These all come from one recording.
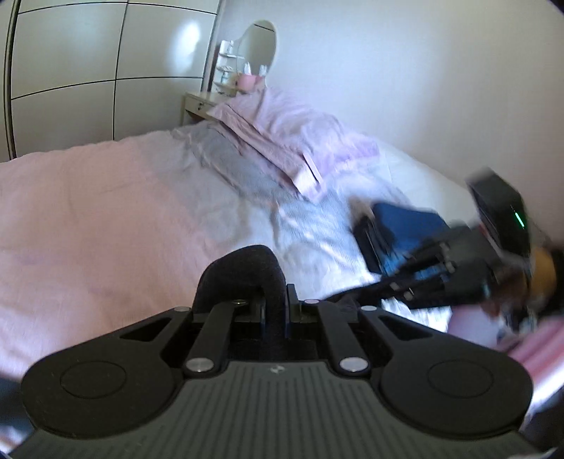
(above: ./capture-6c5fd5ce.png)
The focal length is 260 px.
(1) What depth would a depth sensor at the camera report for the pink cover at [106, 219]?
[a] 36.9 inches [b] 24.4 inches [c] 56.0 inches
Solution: b
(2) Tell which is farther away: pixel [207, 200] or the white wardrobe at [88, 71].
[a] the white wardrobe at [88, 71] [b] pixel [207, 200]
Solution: a
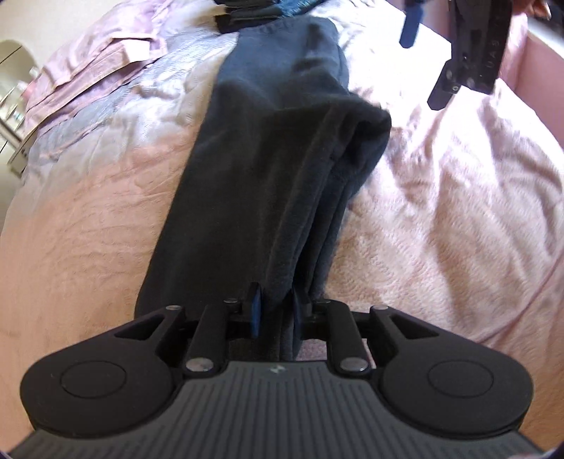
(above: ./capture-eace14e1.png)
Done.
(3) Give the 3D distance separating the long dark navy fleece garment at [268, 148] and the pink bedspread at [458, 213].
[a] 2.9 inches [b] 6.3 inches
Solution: b
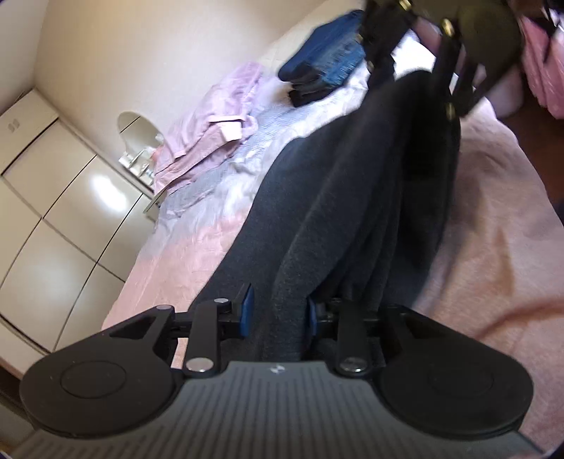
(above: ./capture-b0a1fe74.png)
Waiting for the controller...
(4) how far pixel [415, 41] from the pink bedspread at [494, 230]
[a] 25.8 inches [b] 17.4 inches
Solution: a
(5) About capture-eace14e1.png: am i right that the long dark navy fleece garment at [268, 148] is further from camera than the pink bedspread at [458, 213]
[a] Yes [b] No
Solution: a
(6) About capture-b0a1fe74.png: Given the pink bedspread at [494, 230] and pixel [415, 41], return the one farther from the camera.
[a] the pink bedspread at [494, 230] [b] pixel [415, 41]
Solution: b
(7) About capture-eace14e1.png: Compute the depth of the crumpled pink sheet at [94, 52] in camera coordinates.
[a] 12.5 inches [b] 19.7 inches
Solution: b
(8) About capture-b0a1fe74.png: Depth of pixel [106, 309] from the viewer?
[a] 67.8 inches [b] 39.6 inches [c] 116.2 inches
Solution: a
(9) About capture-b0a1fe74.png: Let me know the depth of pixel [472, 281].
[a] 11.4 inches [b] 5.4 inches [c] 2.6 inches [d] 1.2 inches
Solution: b
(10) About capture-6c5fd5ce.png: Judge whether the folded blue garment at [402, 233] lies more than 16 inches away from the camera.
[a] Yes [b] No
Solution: a
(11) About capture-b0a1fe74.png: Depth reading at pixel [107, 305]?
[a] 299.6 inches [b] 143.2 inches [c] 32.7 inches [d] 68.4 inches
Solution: d
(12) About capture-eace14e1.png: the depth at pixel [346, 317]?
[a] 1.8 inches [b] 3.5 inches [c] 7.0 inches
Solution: b
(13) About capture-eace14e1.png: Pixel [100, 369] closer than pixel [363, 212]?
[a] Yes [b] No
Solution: a
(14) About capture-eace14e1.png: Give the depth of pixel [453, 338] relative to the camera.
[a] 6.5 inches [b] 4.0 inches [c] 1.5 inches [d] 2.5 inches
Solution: d
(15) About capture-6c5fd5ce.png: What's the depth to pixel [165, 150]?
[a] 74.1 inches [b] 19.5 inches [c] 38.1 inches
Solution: c
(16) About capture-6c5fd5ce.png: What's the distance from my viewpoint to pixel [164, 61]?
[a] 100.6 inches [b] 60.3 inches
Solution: b
